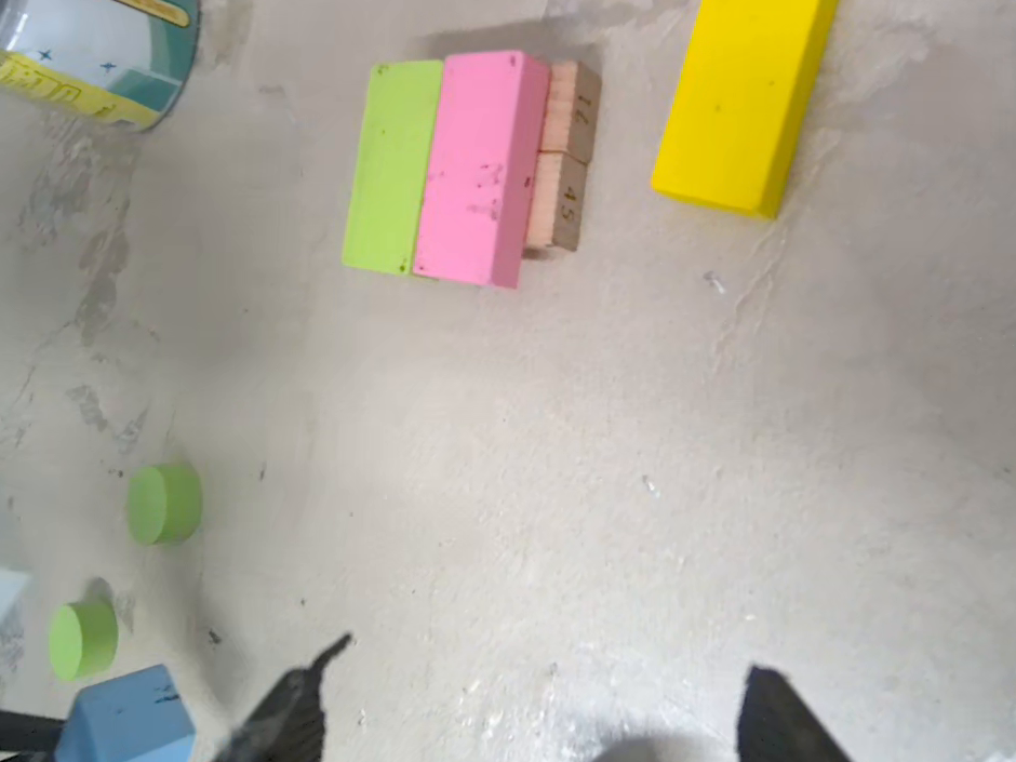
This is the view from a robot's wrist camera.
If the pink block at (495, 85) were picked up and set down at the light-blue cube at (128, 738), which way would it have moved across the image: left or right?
left
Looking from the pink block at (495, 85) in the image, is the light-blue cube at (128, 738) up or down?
down
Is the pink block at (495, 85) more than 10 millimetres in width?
yes
